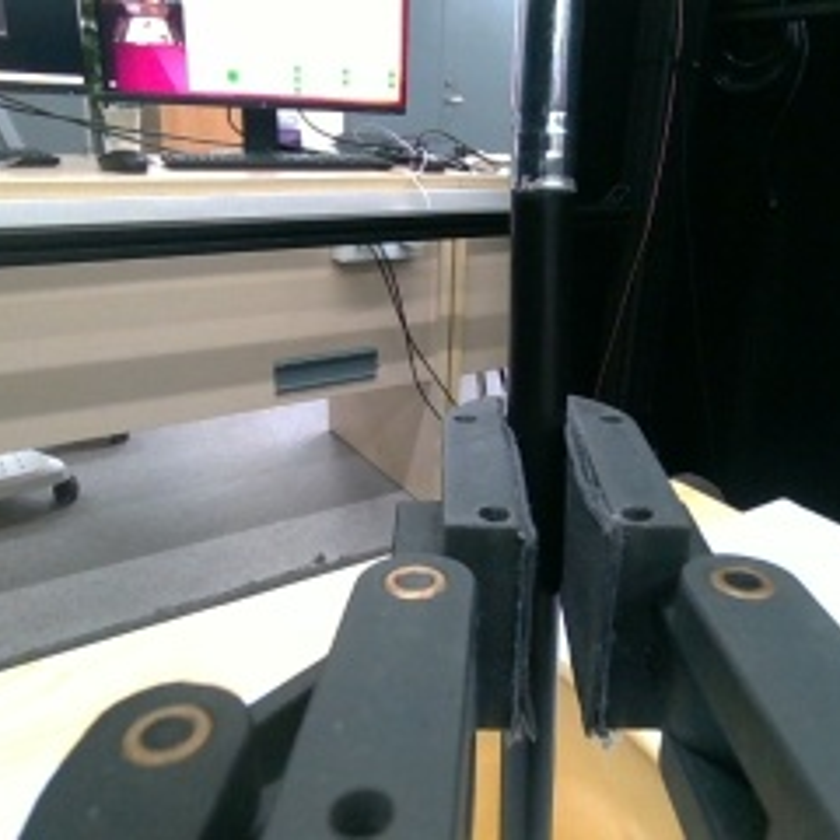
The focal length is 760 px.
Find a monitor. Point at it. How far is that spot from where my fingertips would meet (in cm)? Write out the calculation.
Where the fingertips would meet: at (517, 469), depth: about 11.4 cm
Monitor: at (257, 57), depth: about 153.3 cm
Forward = object depth - fingertip depth = 153.3 - 11.4 = 141.9 cm
Right of the fingertips: about -40.7 cm
Down from the fingertips: about -74.2 cm
Total distance = sqrt(forward^2 + right^2 + down^2) = sqrt(141.9^2 + (-40.7)^2 + (-74.2)^2) = 165.2 cm
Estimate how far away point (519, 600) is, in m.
0.080
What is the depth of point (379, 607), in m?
0.068
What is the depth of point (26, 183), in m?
1.099
